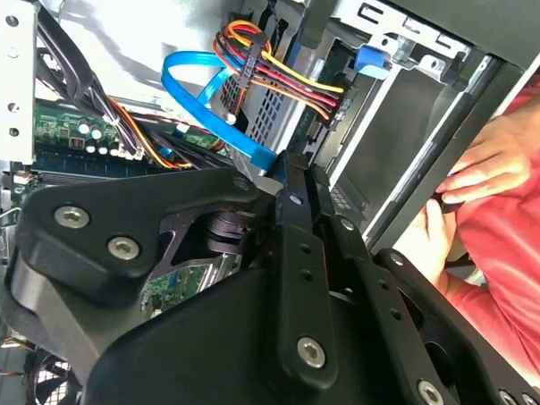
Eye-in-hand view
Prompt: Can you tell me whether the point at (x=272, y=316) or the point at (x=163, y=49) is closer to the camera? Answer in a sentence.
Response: The point at (x=272, y=316) is closer.

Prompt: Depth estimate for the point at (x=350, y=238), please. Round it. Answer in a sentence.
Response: That's 12 cm.

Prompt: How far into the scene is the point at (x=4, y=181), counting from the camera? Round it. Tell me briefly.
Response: Approximately 30 cm.

